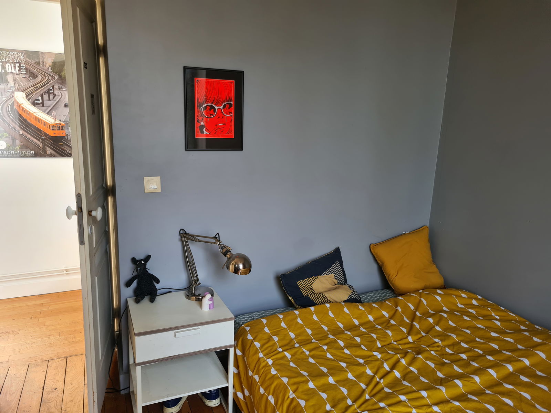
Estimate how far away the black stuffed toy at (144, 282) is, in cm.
211.6
